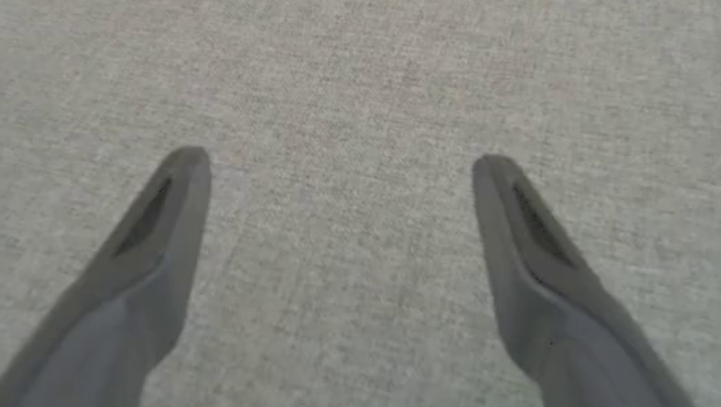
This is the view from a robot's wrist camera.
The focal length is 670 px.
What's the distance to pixel x=462, y=340 from the camera position?
Approximately 4.6 inches
Camera distance of pixel x=602, y=18?
Approximately 6.7 inches
What's the as-the-crow-flies distance from pixel x=602, y=18 to pixel x=462, y=340?
Approximately 3.9 inches
In this picture, how far from the camera is pixel x=53, y=342?
Approximately 2.8 inches
Along the camera's viewing axis, how much farther is pixel x=45, y=2 than pixel x=679, y=53?
Approximately 1.6 inches
